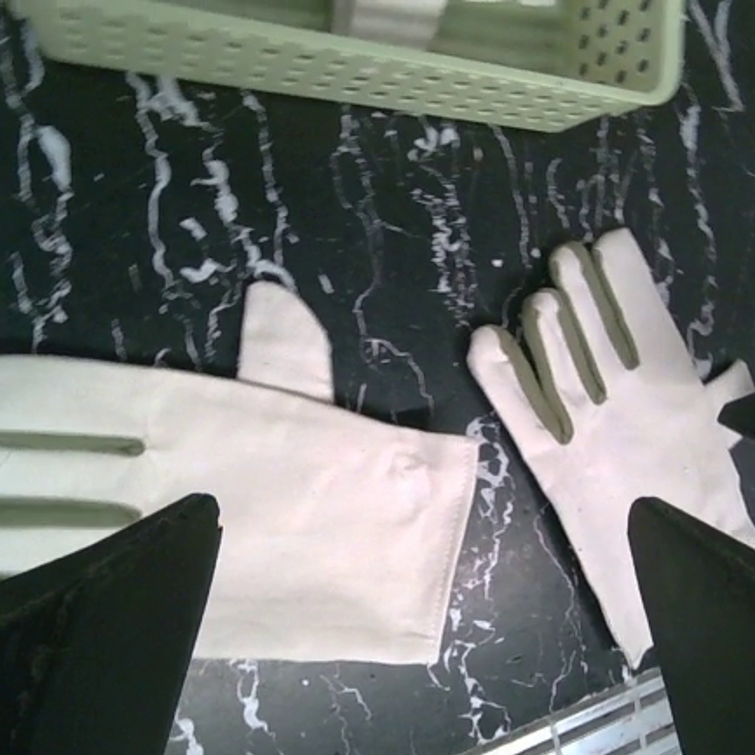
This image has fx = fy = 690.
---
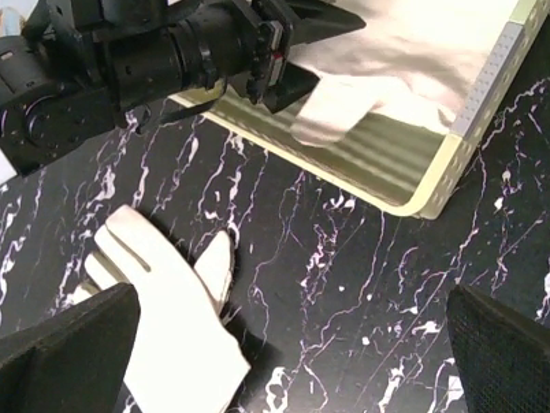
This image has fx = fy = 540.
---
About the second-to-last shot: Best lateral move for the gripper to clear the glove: left.
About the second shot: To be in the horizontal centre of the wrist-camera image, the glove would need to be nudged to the right.
